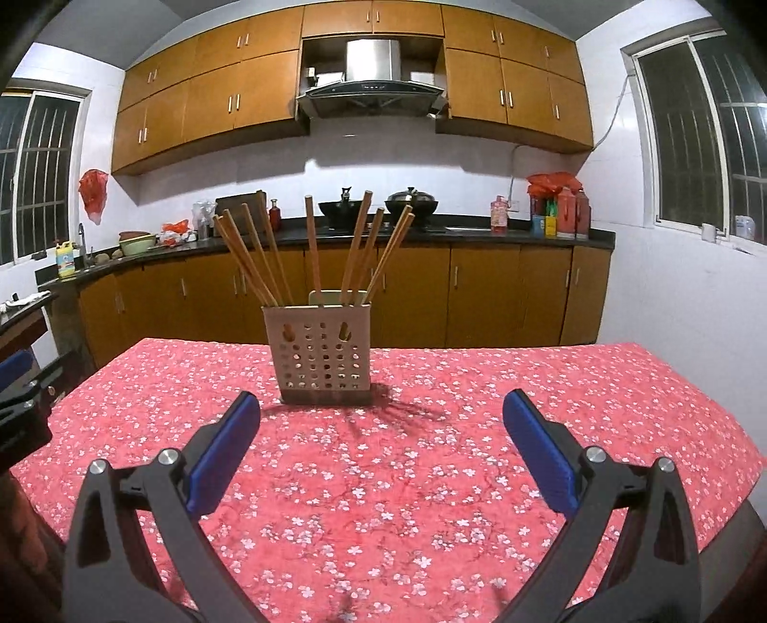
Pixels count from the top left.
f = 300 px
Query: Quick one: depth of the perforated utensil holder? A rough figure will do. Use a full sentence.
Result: From the look of it, the perforated utensil holder is 35 cm from the camera.
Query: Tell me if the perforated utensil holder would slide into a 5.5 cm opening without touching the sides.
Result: no
